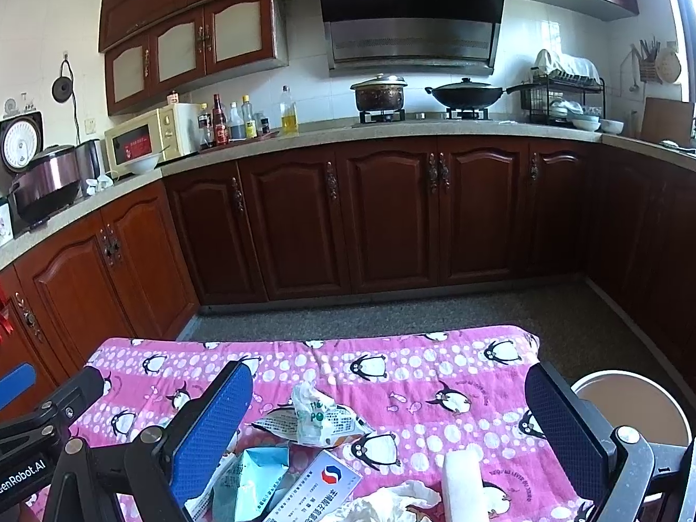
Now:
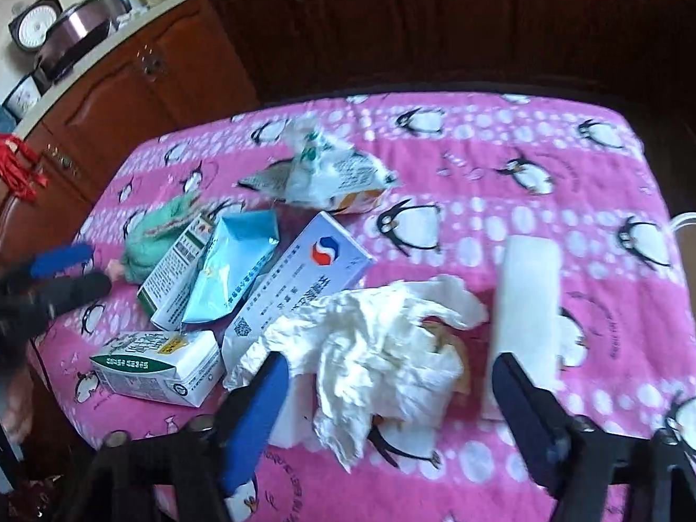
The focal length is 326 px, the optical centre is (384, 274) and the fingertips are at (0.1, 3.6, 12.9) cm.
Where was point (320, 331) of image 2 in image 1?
out of view
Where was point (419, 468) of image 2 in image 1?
out of view
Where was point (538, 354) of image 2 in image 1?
[476, 513]
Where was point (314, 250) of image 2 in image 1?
[323, 474]
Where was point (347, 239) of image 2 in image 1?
[345, 467]
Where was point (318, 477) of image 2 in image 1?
out of view
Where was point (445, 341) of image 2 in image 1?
[421, 515]
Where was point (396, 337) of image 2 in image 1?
[394, 518]
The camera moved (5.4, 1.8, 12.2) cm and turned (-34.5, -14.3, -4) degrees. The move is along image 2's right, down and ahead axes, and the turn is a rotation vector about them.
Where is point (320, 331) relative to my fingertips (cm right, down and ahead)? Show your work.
Same point in image 1: out of view, so can't triangulate
Depth ≈ 15.3 cm
Right of the camera ≈ -3.1 cm
Down from the camera ≈ 2.8 cm
From the fingertips = (right, down, depth) - fingertips = (-3.1, 2.8, 15.3) - (0.1, 3.6, 12.9) = (-3.2, -0.8, 2.4) cm
Between the fingers? no
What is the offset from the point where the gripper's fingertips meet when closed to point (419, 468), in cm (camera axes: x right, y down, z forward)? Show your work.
Same point in image 1: out of view, so can't triangulate
Depth ≈ 15.3 cm
Right of the camera ≈ 1.9 cm
Down from the camera ≈ 10.5 cm
From the fingertips = (right, down, depth) - fingertips = (1.9, 10.5, 15.3) - (0.1, 3.6, 12.9) = (1.8, 6.9, 2.4) cm
Between the fingers? no
